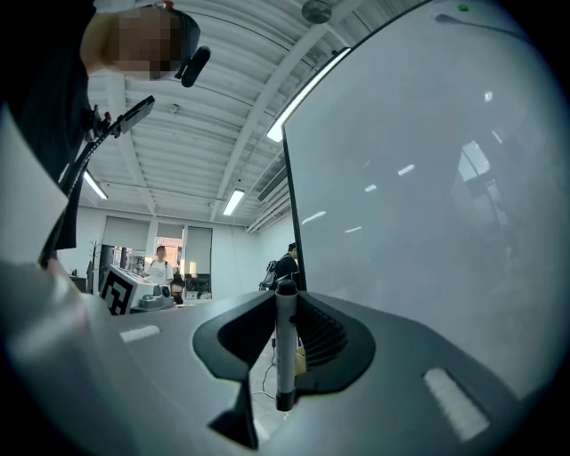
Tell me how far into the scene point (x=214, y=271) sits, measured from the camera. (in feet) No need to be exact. Approximately 12 feet
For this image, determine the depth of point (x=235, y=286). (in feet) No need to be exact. Approximately 13 feet
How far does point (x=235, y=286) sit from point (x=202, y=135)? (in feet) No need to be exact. Approximately 13 feet
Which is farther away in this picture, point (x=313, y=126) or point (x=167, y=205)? Point (x=167, y=205)
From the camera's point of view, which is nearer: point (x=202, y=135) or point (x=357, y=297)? Point (x=357, y=297)
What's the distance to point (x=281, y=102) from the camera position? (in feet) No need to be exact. Approximately 4 feet
